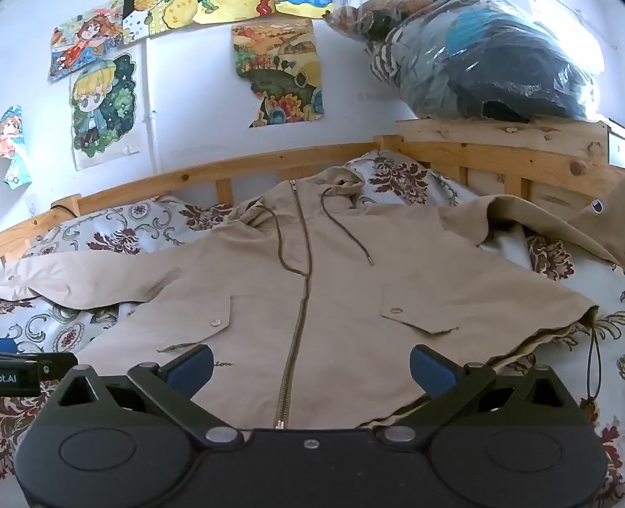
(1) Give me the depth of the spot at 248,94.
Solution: roughly 83.3cm
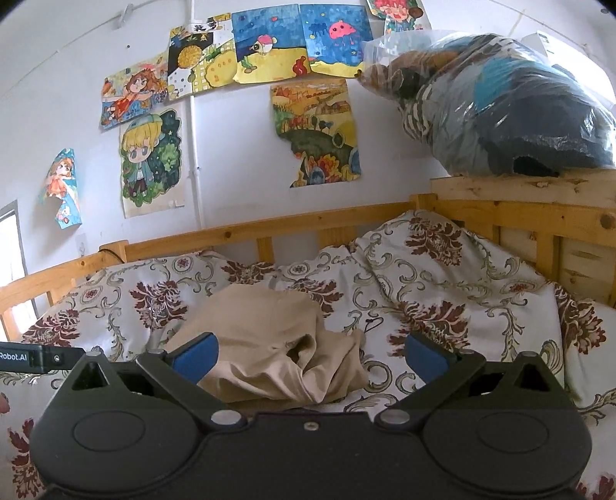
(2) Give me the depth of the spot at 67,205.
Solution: roughly 70.6cm
